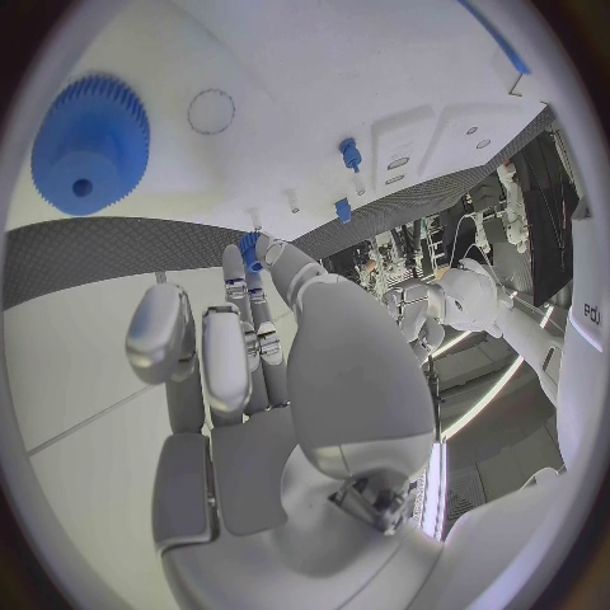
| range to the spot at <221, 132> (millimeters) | 71 |
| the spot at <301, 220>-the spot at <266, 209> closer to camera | spot at <266, 209> |
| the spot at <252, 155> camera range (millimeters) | 98 |
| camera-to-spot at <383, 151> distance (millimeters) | 121 |
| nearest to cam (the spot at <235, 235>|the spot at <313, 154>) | spot at <313, 154> |
